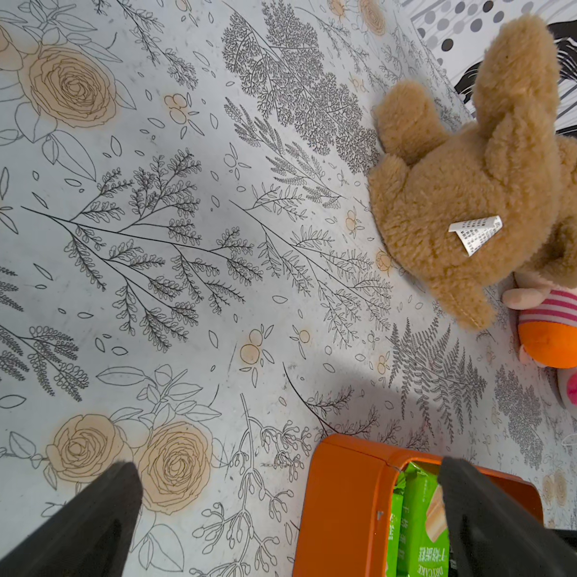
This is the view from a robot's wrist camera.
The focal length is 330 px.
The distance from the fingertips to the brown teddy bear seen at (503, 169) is 218mm.
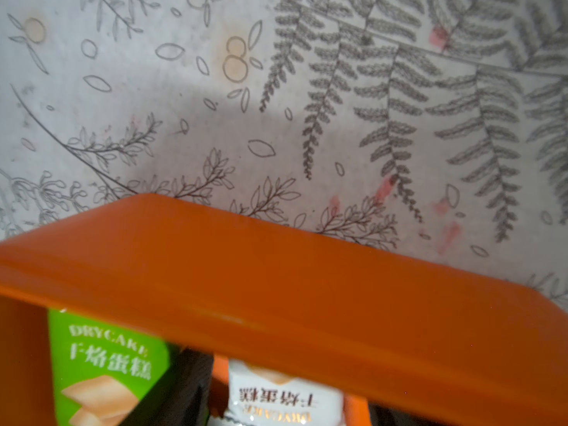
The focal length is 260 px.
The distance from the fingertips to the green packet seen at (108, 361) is 61mm.
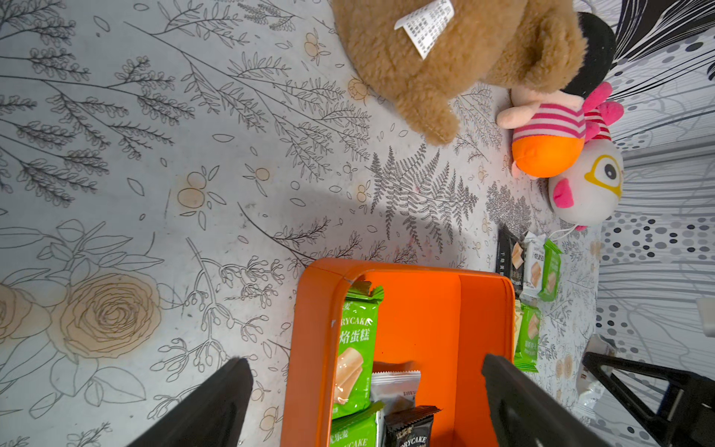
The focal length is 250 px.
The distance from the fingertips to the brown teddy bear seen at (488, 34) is 181mm.
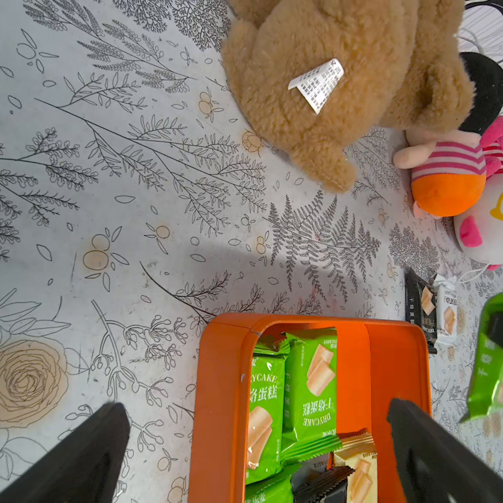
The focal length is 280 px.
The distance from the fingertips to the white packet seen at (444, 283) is 373mm.
